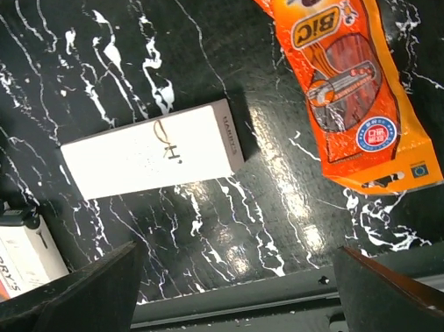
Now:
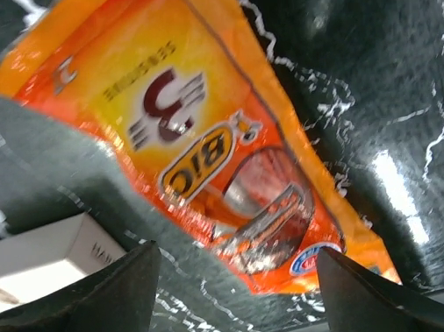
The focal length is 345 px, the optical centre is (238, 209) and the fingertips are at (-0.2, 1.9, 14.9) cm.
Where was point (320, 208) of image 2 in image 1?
[385, 87]
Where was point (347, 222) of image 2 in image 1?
[403, 106]
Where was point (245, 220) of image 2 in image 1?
[334, 72]
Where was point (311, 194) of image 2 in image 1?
[381, 75]
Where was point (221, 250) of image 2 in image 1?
[315, 94]
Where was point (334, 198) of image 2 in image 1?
[396, 85]
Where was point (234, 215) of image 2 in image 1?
[328, 67]
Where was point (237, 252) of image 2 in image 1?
[324, 101]
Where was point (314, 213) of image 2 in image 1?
[381, 88]
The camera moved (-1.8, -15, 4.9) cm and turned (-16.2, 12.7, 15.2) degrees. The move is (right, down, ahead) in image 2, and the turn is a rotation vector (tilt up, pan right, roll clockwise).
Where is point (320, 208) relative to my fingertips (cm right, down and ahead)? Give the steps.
Same point in image 1: (385, 87)
Lens distortion: small
Corrected for the turn = (385, 87) rotated by (16.2, -12.7, -15.2) degrees = (265, -56)
Parallax in y = -56 - 208 = -264 px
Pixels from centre = -56 - 209 = -265 px
Depth = (focal length * move down - pixels from centre * move ahead) / parallax = (345 * (-15) - (-265) * 4.9) / (-264) = (-5175 - (-1298.5)) / (-264) = -3876.5 / (-264) = 14.7 cm
Right of the camera = (x - centre x) * depth / focal length = (320 - 238) * 14.7 / 345 = 3.5 cm
Down from the camera = (y - centre y) * depth / focal length = (208 - 209) * 14.7 / 345 = 0.0 cm
From the fingertips = (right, down, depth) - fingertips = (3.5, 0.0, 14.7) - (-0.2, 1.9, 14.9) = (3.7, -1.9, -0.2) cm
Between the fingers? maybe
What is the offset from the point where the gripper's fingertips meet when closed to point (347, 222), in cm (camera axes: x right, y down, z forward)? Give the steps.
Same point in image 1: (403, 106)
Lens distortion: small
Corrected for the turn = (403, 106) rotated by (16.2, -12.7, -15.2) degrees = (287, -35)
Parallax in y = -35 - 222 = -257 px
Pixels from centre = -35 - 209 = -244 px
Depth = (focal length * move down - pixels from centre * move ahead) / parallax = (345 * (-15) - (-244) * 4.9) / (-257) = (-5175 - (-1195.6)) / (-257) = -3979.4 / (-257) = 15.5 cm
Right of the camera = (x - centre x) * depth / focal length = (347 - 238) * 15.5 / 345 = 4.9 cm
Down from the camera = (y - centre y) * depth / focal length = (222 - 209) * 15.5 / 345 = 0.6 cm
From the fingertips = (right, down, depth) - fingertips = (4.9, 0.6, 15.5) - (-0.2, 1.9, 14.9) = (5.1, -1.3, 0.6) cm
Between the fingers? no
